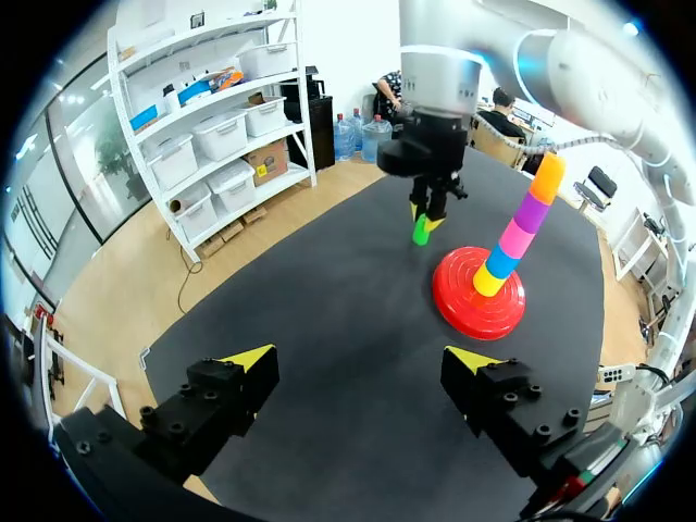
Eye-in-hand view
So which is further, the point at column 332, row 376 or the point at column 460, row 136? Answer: The point at column 332, row 376, by depth.
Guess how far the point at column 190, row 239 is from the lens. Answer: Depth: 118.8 centimetres.
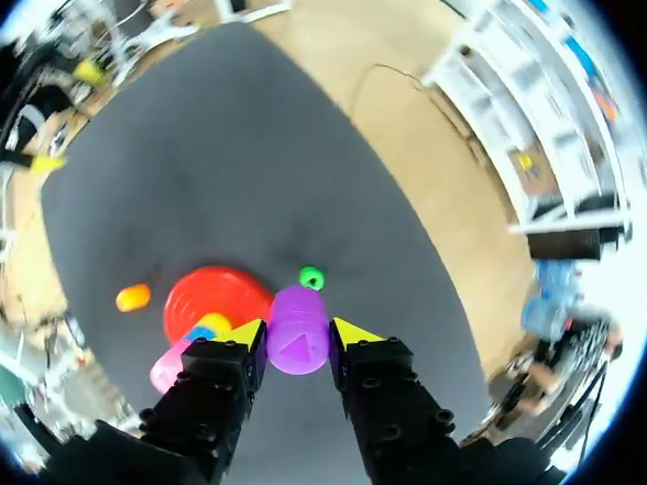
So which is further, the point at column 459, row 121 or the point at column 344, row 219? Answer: The point at column 459, row 121, by depth.
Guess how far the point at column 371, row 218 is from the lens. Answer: Depth: 33.4 centimetres.
